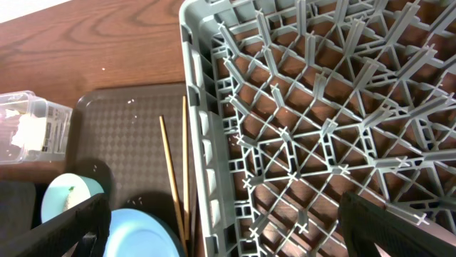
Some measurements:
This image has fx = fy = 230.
1. Work out how far left or right the chopsticks at [173, 182] is from the claw. I need it in cm. A rough figure will do.
Left: 9 centimeters.
2. Along the gripper's forward direction, how far do the fingertips have left to the chopsticks at [173, 182] (cm)? A rough figure will do.
25 centimeters.
